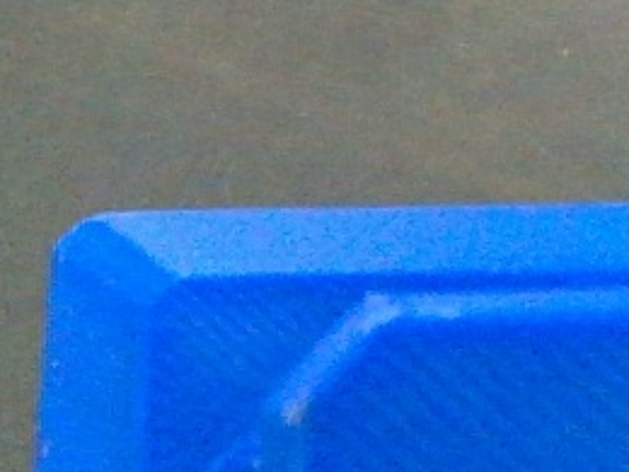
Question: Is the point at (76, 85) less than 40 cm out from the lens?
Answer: No.

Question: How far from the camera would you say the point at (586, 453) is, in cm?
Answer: 7 cm.

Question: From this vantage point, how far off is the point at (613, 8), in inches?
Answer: 29 in.

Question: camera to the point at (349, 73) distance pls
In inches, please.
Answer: 24 in.

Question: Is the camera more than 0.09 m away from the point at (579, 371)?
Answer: No.

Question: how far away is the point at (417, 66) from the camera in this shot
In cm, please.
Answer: 63 cm.

